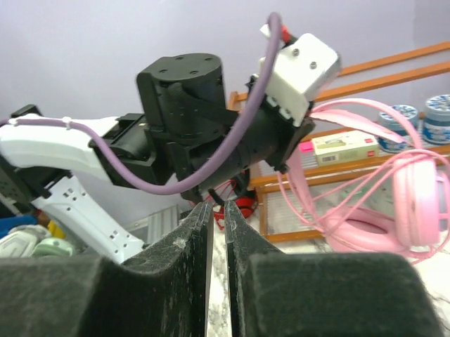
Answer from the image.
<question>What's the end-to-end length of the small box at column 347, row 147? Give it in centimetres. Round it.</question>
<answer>Around 11 centimetres</answer>
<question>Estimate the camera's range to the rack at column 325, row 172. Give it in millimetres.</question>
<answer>Around 527 millimetres</answer>
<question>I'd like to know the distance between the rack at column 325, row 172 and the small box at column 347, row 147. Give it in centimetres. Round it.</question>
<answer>Around 6 centimetres</answer>
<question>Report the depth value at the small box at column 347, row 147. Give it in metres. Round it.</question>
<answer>Around 0.52 metres</answer>
